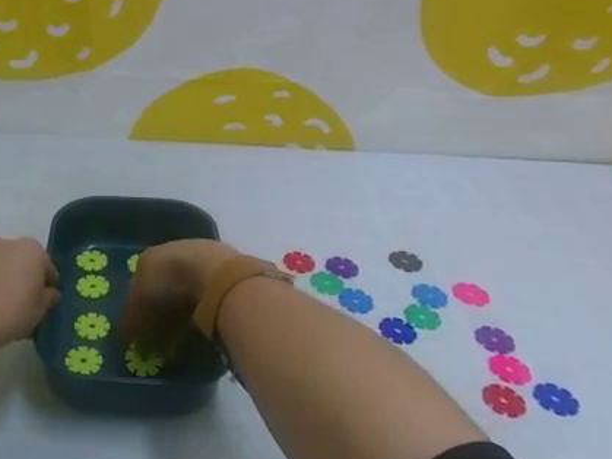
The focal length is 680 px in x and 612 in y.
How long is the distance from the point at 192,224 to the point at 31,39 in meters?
0.34

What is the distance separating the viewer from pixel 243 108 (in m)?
0.90

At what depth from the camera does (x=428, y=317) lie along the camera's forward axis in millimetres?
749

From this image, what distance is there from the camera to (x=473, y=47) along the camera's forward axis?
35.15 inches

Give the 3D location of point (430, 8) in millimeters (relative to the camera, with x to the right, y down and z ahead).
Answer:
(144, -289, 850)

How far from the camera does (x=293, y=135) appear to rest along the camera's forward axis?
3.098ft

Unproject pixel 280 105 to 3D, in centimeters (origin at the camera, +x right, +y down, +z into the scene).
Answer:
(-2.9, -17.8, 90.8)

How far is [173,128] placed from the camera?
893mm

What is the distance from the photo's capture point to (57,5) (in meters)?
0.75

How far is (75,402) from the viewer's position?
1.857 feet

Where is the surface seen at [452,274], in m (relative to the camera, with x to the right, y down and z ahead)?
(0.143, 0.047, 0.817)

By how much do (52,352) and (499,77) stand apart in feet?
2.14

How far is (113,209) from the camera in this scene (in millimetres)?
667

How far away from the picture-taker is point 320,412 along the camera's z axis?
367 mm
